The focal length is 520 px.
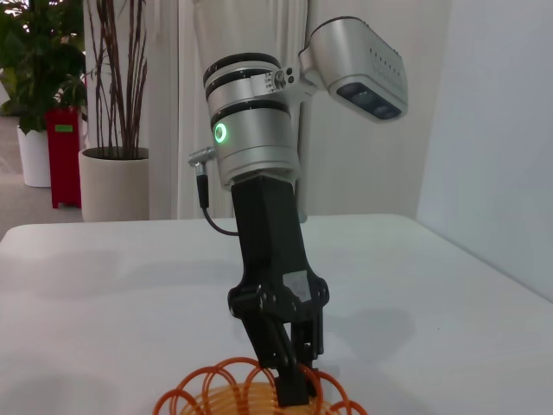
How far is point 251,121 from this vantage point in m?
0.33

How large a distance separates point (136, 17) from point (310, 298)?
186.3 cm

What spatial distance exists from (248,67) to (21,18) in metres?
2.86

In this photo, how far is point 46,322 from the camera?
0.46 m

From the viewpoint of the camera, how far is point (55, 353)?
418mm

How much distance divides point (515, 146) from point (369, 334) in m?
0.30

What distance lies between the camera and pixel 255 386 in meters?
0.34

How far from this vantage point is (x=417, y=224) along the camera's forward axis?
80.3cm

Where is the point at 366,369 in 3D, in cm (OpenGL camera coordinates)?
(6.7, -12.8, -41.8)

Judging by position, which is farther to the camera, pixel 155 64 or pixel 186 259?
pixel 155 64

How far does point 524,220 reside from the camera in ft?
1.98

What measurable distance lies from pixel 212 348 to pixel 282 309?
0.15 metres

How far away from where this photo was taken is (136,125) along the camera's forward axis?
211.2 cm

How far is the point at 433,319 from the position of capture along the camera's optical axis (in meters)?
0.51

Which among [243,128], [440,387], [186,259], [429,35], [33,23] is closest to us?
[243,128]

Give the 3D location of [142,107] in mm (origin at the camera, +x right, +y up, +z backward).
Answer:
(-558, 403, -2097)

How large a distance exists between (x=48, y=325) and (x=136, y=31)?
5.588 ft

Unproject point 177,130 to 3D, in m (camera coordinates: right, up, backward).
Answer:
(-0.357, 0.268, -1.789)

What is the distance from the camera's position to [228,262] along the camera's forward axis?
613 mm

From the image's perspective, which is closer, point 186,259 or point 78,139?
point 186,259

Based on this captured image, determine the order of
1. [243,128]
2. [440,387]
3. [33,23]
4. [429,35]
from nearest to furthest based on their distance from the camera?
[243,128] < [440,387] < [429,35] < [33,23]

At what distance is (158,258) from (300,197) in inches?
54.02
